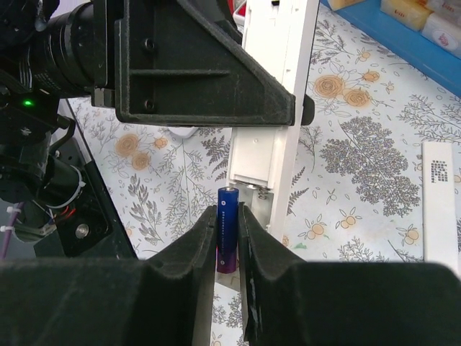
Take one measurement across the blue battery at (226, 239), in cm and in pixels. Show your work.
Physical size ≈ 4.2 cm
Edge pixels: (225, 273), (228, 187)
Size in the image = √((228 − 225)² + (273 − 187)²) = 86 px
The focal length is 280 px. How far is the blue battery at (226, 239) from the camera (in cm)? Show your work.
Depth = focal length × physical size ÷ size in the image = 280 × 4.2 ÷ 86 = 13.7 cm
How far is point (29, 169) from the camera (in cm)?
30.1
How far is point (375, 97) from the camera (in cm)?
36.0
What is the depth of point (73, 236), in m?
0.380
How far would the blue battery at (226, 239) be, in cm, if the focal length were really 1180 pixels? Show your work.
Depth = focal length × physical size ÷ size in the image = 1180 × 4.2 ÷ 86 = 57.6 cm
